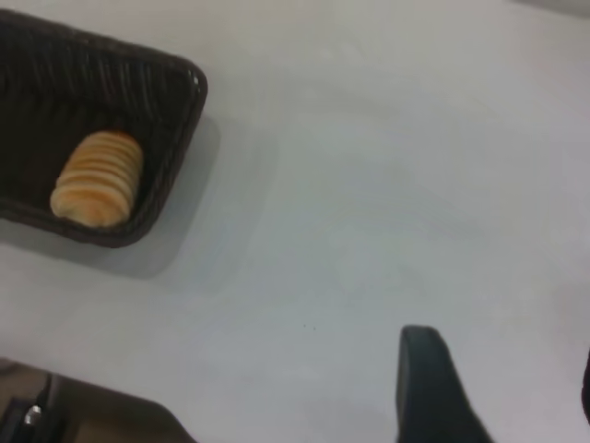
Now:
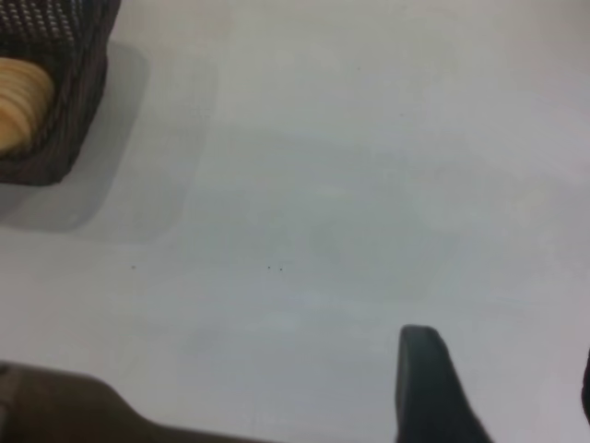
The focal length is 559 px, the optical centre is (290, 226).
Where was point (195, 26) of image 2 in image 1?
[262, 99]
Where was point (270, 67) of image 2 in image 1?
[323, 143]
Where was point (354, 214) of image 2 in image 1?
[383, 284]
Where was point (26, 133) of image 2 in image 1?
[126, 213]
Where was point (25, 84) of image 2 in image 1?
[125, 164]
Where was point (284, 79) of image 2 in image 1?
[334, 155]
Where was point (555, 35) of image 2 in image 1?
[583, 128]
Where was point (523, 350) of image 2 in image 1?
[514, 419]
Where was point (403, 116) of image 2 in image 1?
[435, 197]
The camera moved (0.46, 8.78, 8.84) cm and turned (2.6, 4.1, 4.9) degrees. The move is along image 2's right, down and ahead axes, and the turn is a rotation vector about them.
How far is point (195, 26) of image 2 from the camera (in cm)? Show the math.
Match in image 1: (262, 99)
Lens distortion: small
Without the rotation = (262, 99) rotated by (-2.6, -4.1, -4.9) degrees = (212, 129)
Disparity in y = 129 − 26 = 103 px
Pixels from centre = 129 − 226 = -97 px
Depth = (focal length × move down − pixels from centre × move ahead) ÷ disparity = (559 × 8.78 − (-97) × 8.84) ÷ 103 = (4908.02 − (-857.48)) ÷ 103 = 5765.5 ÷ 103 = 56.0 cm
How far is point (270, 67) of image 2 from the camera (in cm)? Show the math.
Match in image 1: (323, 143)
Lens distortion: small
Without the rotation = (323, 143) rotated by (-2.6, -4.1, -4.9) degrees = (277, 168)
Disparity in y = 168 − 67 = 101 px
Pixels from centre = 168 − 226 = -58 px
Depth = (focal length × move down − pixels from centre × move ahead) ÷ disparity = (559 × 8.78 − (-58) × 8.84) ÷ 101 = (4908.02 − (-512.72)) ÷ 101 = 5420.74 ÷ 101 = 53.7 cm
